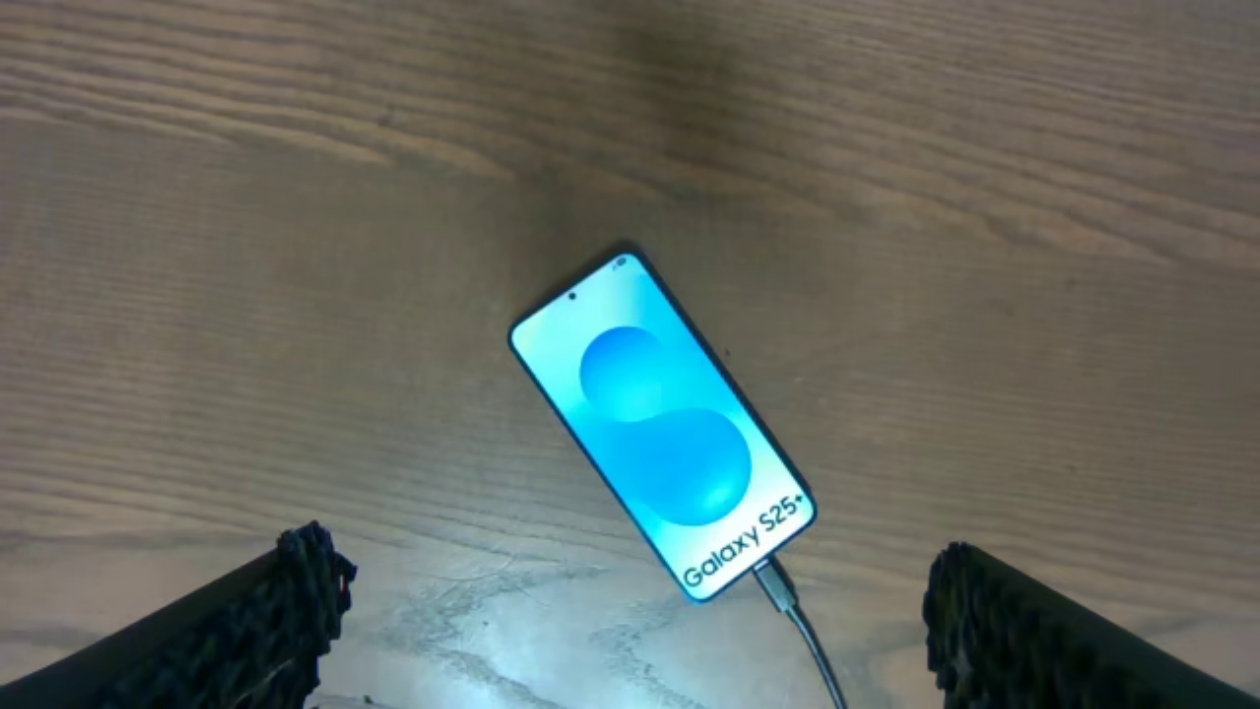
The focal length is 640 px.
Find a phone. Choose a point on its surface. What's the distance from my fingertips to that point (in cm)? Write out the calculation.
Where the fingertips would meet: at (629, 581), depth: about 9.5 cm
Phone: at (654, 410), depth: about 29.9 cm
Ahead = object depth - fingertip depth = 29.9 - 9.5 = 20.4 cm
Right of the fingertips: about 1.0 cm
Down from the fingertips: about -0.8 cm
Total distance = sqrt(ahead^2 + right^2 + down^2) = sqrt(20.4^2 + 1.0^2 + (-0.8)^2) = 20.4 cm
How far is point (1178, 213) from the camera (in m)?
0.336
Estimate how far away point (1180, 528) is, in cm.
32.1
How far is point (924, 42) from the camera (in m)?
0.333
